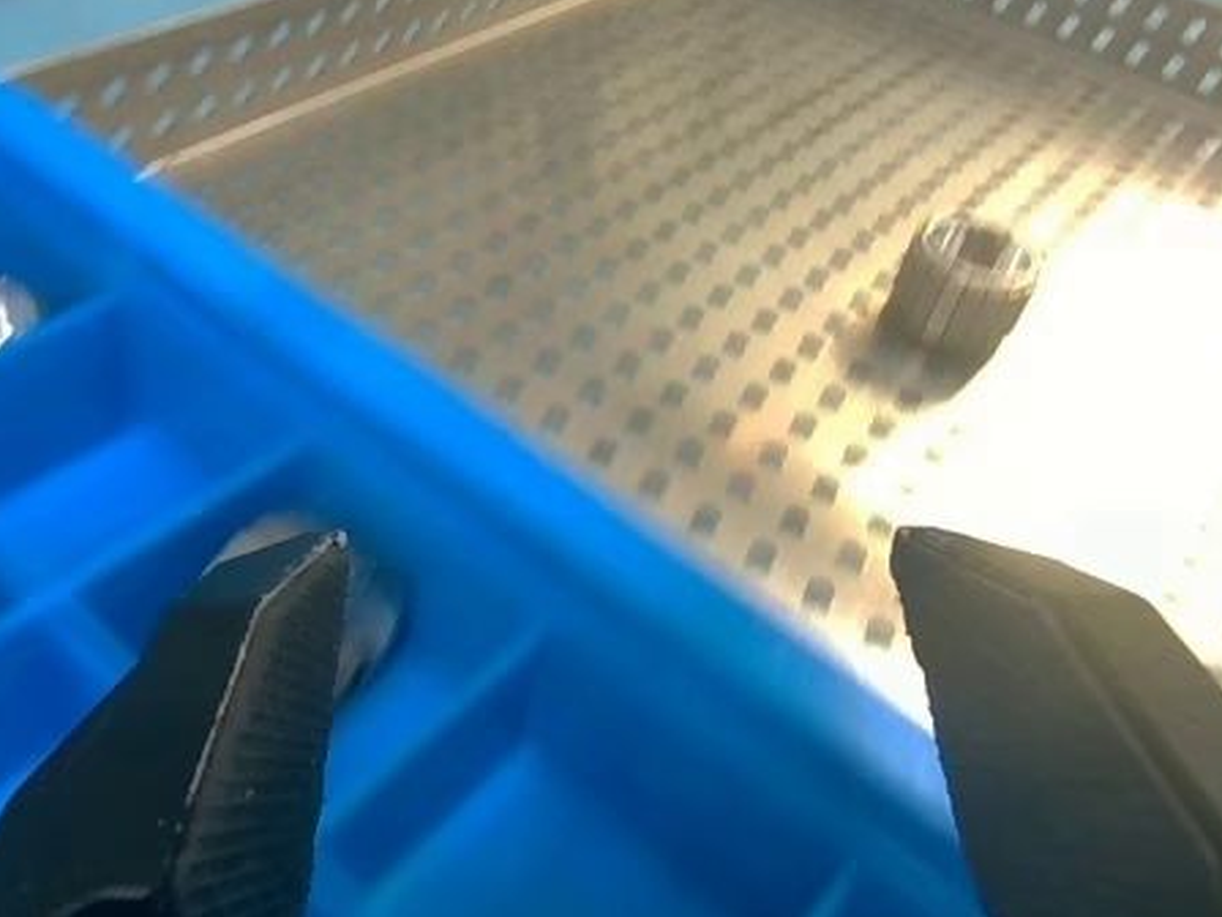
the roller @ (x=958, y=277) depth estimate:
27.3 cm
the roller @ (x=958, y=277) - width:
3.4 cm
